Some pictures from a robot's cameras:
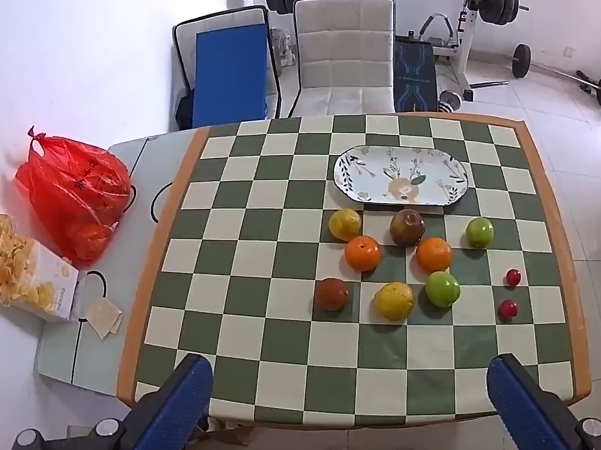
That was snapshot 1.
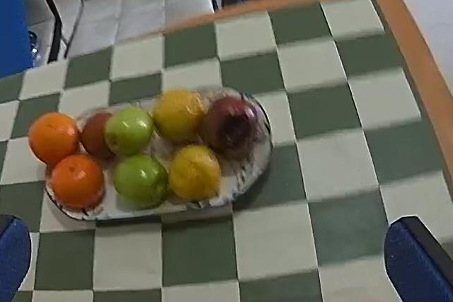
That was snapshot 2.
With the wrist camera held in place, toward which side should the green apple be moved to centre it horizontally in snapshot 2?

Right.

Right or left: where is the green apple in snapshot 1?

Right.

